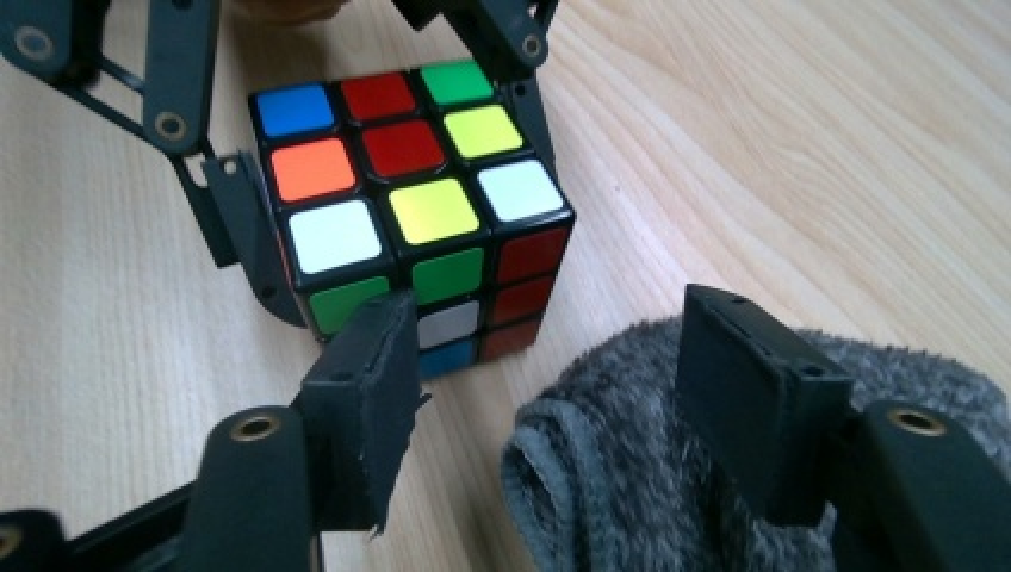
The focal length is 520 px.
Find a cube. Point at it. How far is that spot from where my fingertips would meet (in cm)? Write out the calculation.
Where the fingertips would meet: pixel (545, 316), depth ~ 11.2 cm
Cube: pixel (416, 201), depth ~ 10.5 cm
Ahead = object depth - fingertip depth = 10.5 - 11.2 = -0.7 cm
Right of the fingertips ~ -2.7 cm
Down from the fingertips ~ -2.4 cm
Straight-line distance = sqrt(ahead**2 + right**2 + down**2) = sqrt((-0.7)**2 + (-2.7)**2 + (-2.4)**2) = 3.7 cm
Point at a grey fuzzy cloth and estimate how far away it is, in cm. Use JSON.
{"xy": [623, 501], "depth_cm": 10.3}
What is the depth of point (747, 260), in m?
0.18
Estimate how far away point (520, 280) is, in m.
0.12
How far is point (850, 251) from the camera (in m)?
0.19
